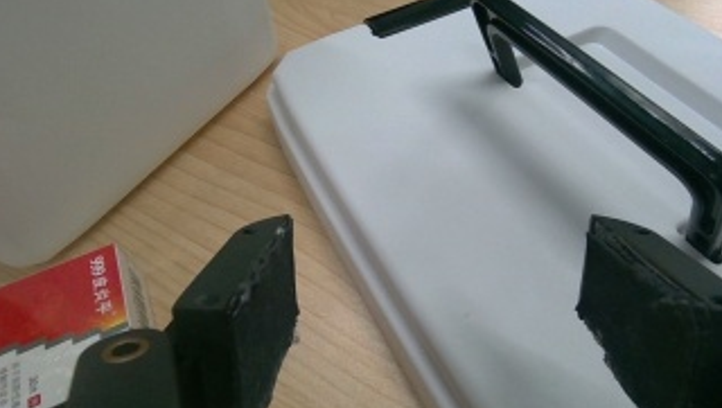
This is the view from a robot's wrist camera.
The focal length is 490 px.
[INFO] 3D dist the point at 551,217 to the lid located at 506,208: 14 mm
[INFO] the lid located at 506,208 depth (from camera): 154 mm
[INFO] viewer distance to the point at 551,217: 150 mm
